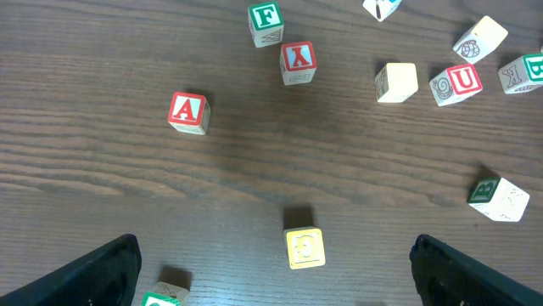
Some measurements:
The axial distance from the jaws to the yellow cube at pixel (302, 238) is 107 mm.
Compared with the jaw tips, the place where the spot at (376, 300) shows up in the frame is lower.
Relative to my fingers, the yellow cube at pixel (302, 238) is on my right.
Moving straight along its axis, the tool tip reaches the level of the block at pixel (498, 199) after 135 mm.
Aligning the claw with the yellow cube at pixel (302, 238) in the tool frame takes 25 mm to the right and 95 mm down.
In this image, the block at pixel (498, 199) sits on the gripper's right.
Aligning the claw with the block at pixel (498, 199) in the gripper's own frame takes 206 mm to the right and 75 mm down.
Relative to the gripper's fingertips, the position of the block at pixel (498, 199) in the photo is higher.
